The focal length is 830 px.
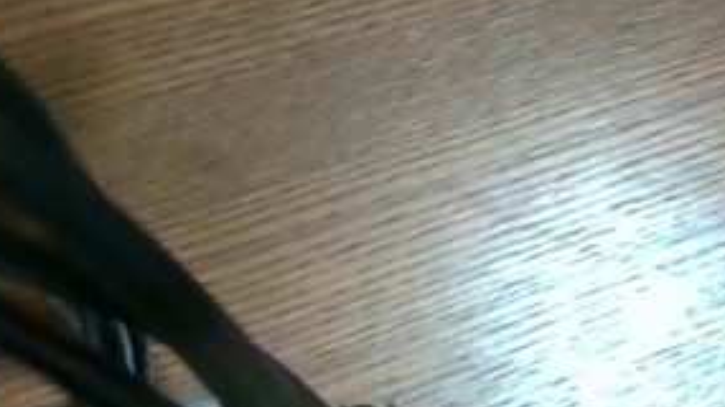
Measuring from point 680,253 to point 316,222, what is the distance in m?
0.08

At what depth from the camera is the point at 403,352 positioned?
0.16 metres

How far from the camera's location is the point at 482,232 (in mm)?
159

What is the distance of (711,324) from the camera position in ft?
0.59

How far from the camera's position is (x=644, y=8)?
157 millimetres

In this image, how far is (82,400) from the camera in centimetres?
14.1

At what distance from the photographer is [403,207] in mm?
154

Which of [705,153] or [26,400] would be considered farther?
[705,153]

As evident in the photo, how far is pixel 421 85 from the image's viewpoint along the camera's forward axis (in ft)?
0.49

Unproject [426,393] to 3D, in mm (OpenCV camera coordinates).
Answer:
(13, 37, 164)

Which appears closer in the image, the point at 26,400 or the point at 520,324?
the point at 26,400

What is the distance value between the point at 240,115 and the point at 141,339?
4.1 centimetres

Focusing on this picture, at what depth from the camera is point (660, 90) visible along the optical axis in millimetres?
162

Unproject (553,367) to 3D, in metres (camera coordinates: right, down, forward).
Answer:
(0.039, 0.034, 0.171)

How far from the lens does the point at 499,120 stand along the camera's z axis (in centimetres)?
15.5

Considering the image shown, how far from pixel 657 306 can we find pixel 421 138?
0.217 ft

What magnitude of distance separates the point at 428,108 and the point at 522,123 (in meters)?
0.02

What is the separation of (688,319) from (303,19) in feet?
0.34

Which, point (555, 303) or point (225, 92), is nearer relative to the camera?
point (225, 92)

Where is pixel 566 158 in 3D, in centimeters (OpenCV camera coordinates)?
(4.0, -0.9, 16.0)

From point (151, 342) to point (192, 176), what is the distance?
1.14 inches
